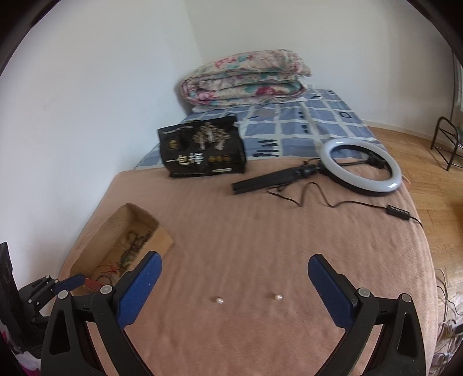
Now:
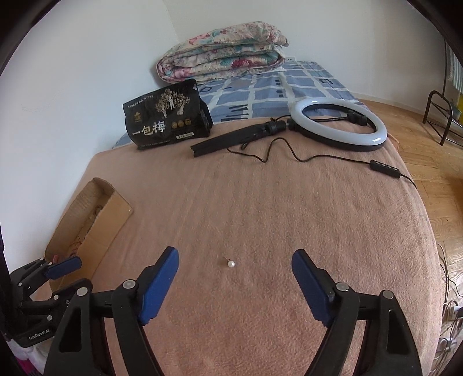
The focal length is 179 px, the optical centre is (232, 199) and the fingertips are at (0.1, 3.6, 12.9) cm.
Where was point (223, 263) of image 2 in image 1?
[270, 296]
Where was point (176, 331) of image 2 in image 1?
[228, 354]
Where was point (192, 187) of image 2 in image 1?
[236, 225]
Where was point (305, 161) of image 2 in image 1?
[334, 206]
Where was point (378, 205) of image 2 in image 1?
[391, 246]
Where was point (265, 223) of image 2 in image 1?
[304, 263]
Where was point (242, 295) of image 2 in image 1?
[287, 321]
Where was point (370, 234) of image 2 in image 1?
[383, 271]
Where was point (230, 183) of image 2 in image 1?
[272, 225]
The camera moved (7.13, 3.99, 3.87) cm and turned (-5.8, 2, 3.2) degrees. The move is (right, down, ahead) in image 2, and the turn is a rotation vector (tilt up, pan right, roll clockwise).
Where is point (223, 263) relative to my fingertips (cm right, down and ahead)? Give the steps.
Same point in image 1: (270, 296)
Lens distortion: too large to triangulate
Depth by eye ≈ 22.6 cm
Right of the camera ≈ -1.3 cm
Down from the camera ≈ 8.5 cm
Offset = (right, down, depth) - fingertips = (-1.3, 8.5, 22.6) - (0.1, 3.6, 12.9) = (-1.4, 4.9, 9.7) cm
Between the fingers? no
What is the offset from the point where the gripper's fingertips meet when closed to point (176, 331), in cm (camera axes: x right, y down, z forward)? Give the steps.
Same point in image 1: (228, 354)
Lens distortion: too large to triangulate
Depth by eye ≈ 17.6 cm
Right of the camera ≈ -7.3 cm
Down from the camera ≈ 17.2 cm
Offset = (right, down, depth) - fingertips = (-7.3, 17.2, 17.6) - (0.1, 3.6, 12.9) = (-7.4, 13.6, 4.7) cm
Between the fingers? no
